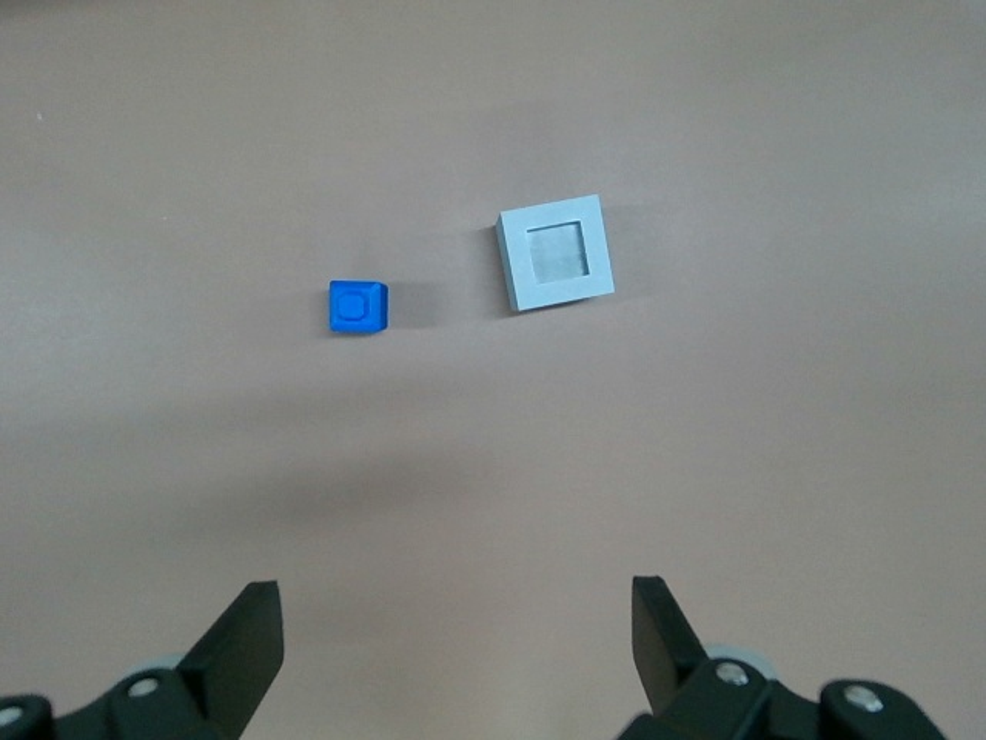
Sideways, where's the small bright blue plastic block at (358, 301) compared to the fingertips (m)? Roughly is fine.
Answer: 0.12 m to the left
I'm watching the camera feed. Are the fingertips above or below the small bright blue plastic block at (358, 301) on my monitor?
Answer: Below
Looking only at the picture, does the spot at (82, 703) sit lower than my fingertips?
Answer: Yes
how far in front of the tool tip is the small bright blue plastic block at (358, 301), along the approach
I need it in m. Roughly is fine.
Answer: About 0.39 m
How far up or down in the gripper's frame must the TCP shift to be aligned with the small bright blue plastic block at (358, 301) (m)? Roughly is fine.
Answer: 0.07 m up
